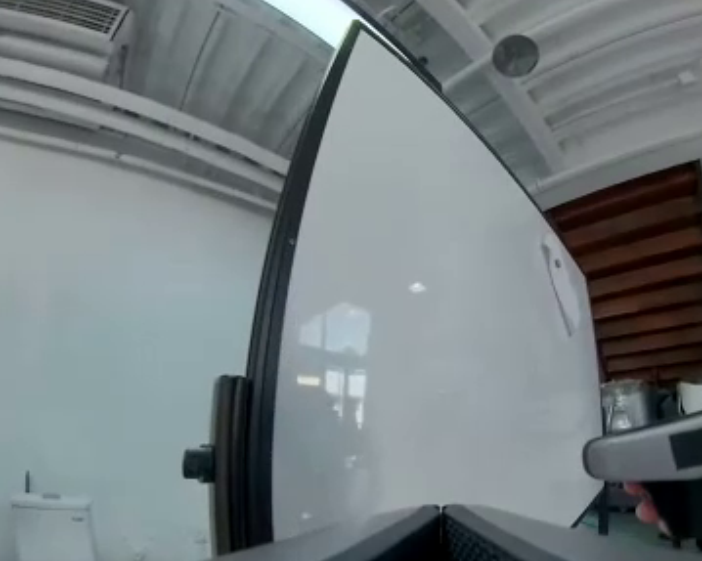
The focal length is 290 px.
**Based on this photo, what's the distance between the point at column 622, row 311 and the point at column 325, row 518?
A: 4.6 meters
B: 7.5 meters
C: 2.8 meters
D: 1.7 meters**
C: 2.8 meters

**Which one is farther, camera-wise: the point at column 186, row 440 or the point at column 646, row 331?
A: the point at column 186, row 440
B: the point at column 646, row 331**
B: the point at column 646, row 331

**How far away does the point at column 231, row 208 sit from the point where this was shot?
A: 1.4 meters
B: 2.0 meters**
B: 2.0 meters

